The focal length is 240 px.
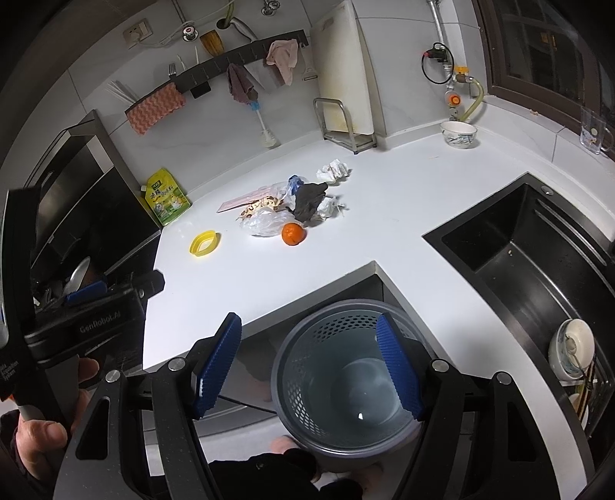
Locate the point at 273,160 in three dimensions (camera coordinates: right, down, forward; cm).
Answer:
(-12.8, -36.4, 78.0)

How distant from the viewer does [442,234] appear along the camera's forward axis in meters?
0.363

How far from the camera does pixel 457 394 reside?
0.059 m

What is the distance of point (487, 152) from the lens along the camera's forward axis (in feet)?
1.603

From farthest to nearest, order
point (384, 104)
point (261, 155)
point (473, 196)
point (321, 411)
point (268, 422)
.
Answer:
point (268, 422), point (261, 155), point (384, 104), point (321, 411), point (473, 196)

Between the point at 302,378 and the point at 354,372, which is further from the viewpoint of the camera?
the point at 354,372

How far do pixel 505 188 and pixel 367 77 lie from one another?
435 mm

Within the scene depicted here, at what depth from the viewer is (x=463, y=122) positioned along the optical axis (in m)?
0.548

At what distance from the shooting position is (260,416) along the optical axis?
0.879 meters

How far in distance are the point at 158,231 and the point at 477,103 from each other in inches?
43.74

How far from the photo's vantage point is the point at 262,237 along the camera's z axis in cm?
49.6

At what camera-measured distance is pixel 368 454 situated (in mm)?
243

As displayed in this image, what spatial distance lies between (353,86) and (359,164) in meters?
0.221

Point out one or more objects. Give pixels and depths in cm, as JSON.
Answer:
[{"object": "grey bin", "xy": [308, 415], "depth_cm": 37.4}]

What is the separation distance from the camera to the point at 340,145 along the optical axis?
2.322 feet

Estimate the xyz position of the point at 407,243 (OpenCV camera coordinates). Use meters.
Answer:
(0.166, -0.033, 0.374)

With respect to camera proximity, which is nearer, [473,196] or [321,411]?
[473,196]

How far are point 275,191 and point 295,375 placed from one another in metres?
0.432
